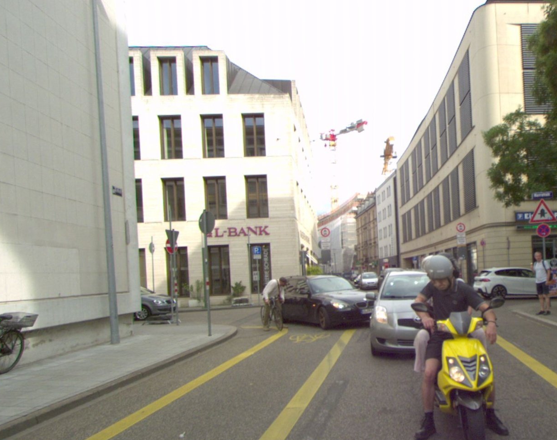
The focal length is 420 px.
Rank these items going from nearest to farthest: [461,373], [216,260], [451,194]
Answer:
[461,373]
[216,260]
[451,194]

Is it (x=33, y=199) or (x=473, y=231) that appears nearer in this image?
(x=33, y=199)

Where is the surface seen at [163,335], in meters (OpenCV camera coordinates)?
(-3.03, 3.32, 12.82)

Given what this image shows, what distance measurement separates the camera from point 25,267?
8.87m

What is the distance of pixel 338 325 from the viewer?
1036 centimetres

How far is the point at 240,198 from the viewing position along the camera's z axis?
26485 mm

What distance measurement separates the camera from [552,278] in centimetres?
998

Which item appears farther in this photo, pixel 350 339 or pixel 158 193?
pixel 158 193

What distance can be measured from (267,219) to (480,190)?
44.7 ft

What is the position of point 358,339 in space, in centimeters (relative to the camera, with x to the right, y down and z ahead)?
(192, 279, 946)

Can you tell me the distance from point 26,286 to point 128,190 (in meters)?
4.14

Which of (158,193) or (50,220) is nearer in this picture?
(50,220)

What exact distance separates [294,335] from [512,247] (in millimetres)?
18113

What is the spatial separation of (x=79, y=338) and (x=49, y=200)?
291 cm

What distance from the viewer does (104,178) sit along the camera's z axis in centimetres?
1132

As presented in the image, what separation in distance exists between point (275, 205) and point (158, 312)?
9.85 m

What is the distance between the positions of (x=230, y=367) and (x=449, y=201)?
3111cm

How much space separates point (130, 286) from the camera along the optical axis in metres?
11.9

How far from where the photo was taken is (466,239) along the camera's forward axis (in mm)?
24543

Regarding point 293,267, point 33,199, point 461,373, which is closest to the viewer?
point 461,373

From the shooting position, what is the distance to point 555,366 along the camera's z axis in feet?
18.5

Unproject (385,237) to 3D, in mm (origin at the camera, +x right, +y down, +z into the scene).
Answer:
(19340, 2902, 72104)

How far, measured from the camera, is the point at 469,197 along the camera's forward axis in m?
27.9
